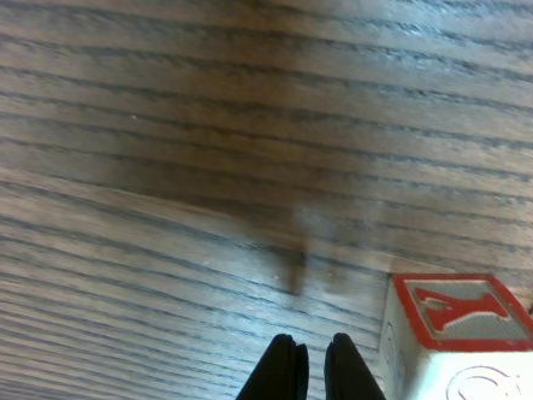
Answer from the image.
### How long is a straight line from the fingertips to the cube @ 467,354? (Unit: inches) Format: JSON
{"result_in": 1.5}

